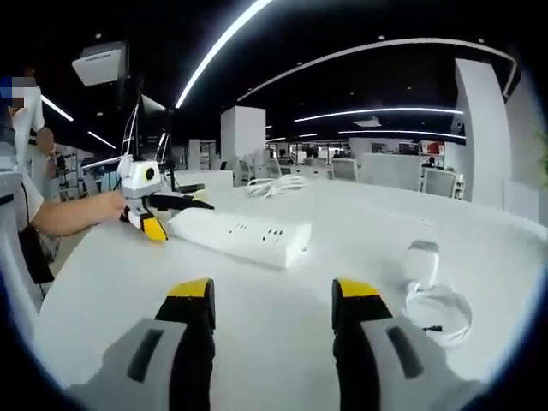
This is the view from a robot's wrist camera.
quick check: the surface at column 375, row 142 or the surface at column 271, row 241 closer to cam? the surface at column 271, row 241
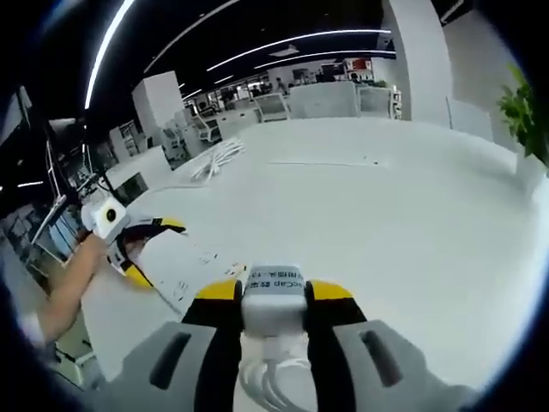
quick check: the surface at column 170, row 141 or the surface at column 406, row 305 closer to cam? the surface at column 406, row 305
